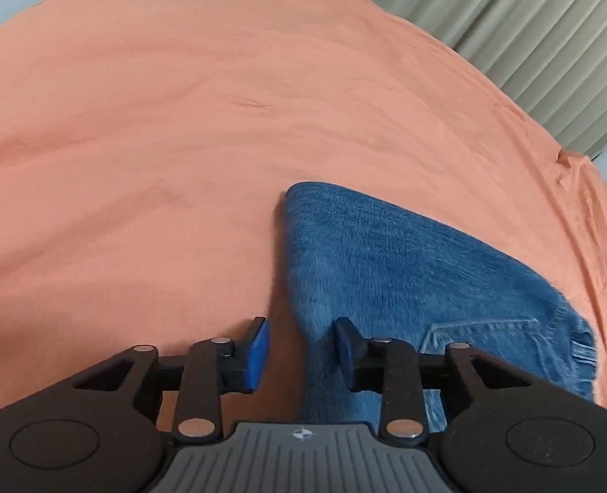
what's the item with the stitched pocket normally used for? wearing as clothing
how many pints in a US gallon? 8 pints
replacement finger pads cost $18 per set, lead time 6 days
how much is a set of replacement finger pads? $18
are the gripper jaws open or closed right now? open
Which is nearer in depth, the point at (204, 429) or the point at (431, 169)? The point at (204, 429)
which is deeper the point at (82, 164) or the orange bed sheet near (134, 123) The orange bed sheet near (134, 123)
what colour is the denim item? blue
So how far away from us is the point at (440, 72) in this picture (inches)? Approximately 21.7 inches
Quick one: depth of the point at (176, 30) (inches)? Approximately 8.8 inches
